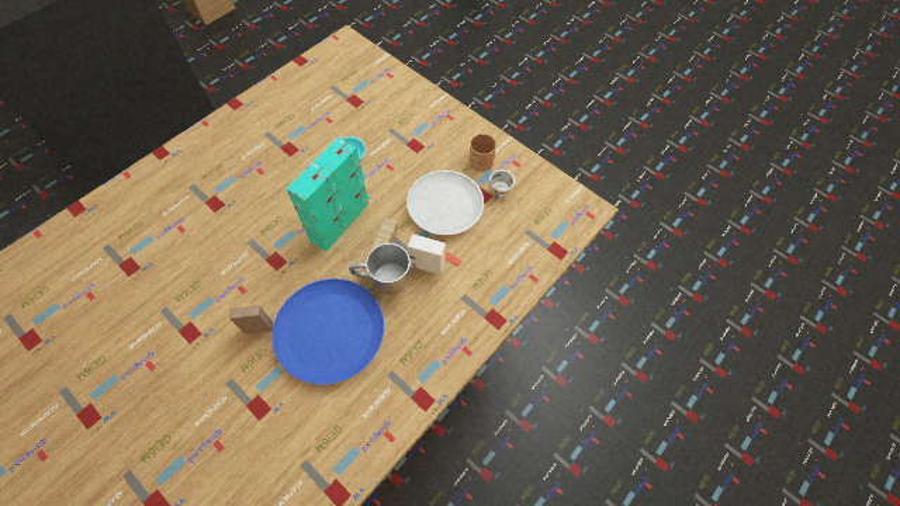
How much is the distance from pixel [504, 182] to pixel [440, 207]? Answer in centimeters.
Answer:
Around 14.8 centimeters
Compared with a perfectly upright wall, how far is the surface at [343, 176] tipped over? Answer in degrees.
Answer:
Around 0 degrees
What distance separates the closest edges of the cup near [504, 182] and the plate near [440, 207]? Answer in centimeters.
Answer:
Around 2.1 centimeters
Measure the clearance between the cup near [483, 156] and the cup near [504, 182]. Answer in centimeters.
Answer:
Around 3.1 centimeters
